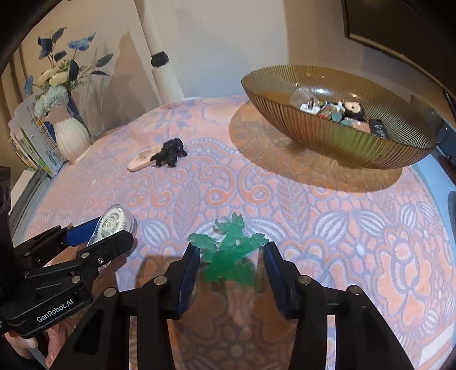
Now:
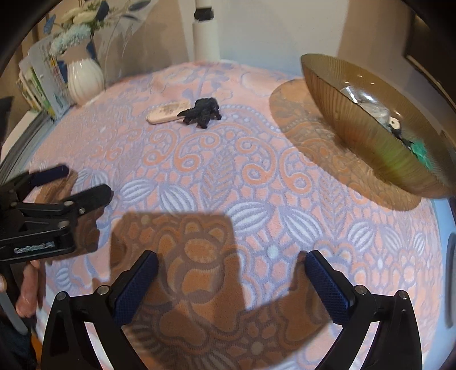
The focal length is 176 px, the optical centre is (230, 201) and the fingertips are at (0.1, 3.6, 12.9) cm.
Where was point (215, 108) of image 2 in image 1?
[179, 147]
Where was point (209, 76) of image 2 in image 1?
[175, 118]
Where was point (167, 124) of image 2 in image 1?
[143, 169]
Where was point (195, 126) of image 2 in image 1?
[166, 166]
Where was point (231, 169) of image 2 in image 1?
[196, 197]
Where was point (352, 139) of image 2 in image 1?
[306, 141]
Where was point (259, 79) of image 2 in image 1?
[219, 108]
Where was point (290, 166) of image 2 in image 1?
[249, 181]
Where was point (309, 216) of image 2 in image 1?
[270, 222]
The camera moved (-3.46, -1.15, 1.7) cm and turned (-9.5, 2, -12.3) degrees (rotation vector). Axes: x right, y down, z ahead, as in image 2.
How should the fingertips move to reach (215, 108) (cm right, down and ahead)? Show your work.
Same point in image 1: (179, 147)
Lens distortion: large, but it has little effect on this depth
With the camera's turn undone = (179, 147) rotated by (9.5, -2, 12.3) degrees = (185, 101)
Shift in x = 185 − 215 = -30 px
Pixels from centre = 185 − 230 = -45 px
Depth = (focal length × move right − pixels from centre × move ahead) ÷ shift = (176 × (-3.46) − (-45) × 1.7) ÷ (-30) = (-608.96 − (-76.5)) ÷ (-30) = -532.46 ÷ (-30) = 17.7 cm
Right of the camera ≈ -1.6 cm
Down from the camera ≈ -10.3 cm
From the fingertips = (right, down, depth) − fingertips = (-1.6, -10.3, 17.7) − (0.1, 3.6, 12.9) = (-1.7, -13.9, 4.8) cm
Between the fingers? no
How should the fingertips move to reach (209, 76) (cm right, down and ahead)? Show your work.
Same point in image 1: (175, 118)
Lens distortion: too large to triangulate
Depth by eye ≈ 21.9 cm
Right of the camera ≈ -3.1 cm
Down from the camera ≈ -19.1 cm
From the fingertips = (right, down, depth) − fingertips = (-3.1, -19.1, 21.9) − (0.1, 3.6, 12.9) = (-3.2, -22.7, 9.0) cm
Between the fingers? no
